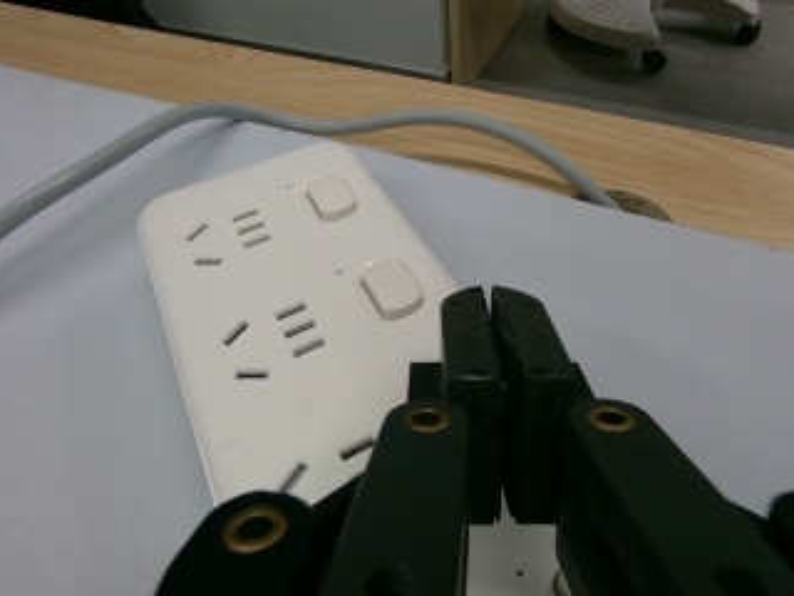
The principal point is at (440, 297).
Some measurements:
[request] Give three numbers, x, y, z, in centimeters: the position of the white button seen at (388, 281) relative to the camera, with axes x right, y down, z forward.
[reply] (-1.3, -0.4, 13.8)
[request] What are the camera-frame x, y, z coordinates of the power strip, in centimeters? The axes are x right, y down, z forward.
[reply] (-3.7, -0.5, 14.2)
